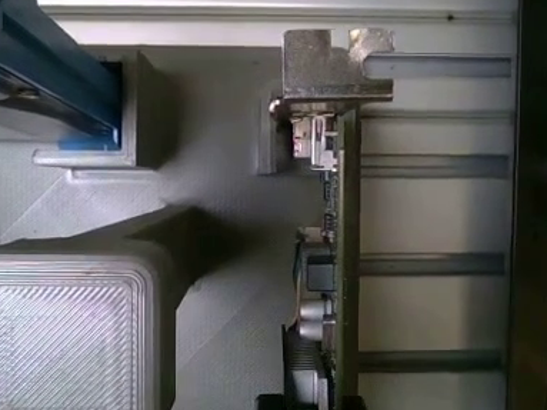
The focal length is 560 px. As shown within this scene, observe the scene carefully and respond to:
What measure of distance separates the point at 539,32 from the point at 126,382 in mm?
196

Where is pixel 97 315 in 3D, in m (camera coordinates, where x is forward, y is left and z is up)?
(0.076, 0.024, -0.015)

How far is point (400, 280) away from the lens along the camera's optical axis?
228 mm

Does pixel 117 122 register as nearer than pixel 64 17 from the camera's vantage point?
Yes

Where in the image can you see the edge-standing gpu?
[349, 233]

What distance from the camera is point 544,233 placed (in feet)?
0.69

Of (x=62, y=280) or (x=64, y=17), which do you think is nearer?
(x=62, y=280)

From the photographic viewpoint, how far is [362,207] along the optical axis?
0.23m

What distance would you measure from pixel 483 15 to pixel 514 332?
125 millimetres

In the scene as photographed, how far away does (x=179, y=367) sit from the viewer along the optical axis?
0.22 meters

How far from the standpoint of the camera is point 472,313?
230mm

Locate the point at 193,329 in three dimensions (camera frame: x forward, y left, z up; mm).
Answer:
(219, 31, -48)

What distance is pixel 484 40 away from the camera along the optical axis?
0.23m

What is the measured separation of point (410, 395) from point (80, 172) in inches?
6.25

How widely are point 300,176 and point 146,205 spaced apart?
0.06 meters

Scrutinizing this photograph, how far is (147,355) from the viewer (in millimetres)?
77

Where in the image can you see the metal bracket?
(332, 76)

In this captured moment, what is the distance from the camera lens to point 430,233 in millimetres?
228

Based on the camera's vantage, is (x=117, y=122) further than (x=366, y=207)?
No
